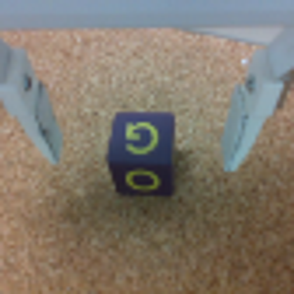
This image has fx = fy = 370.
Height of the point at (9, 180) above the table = 0 in.
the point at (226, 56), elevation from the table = 0 in.
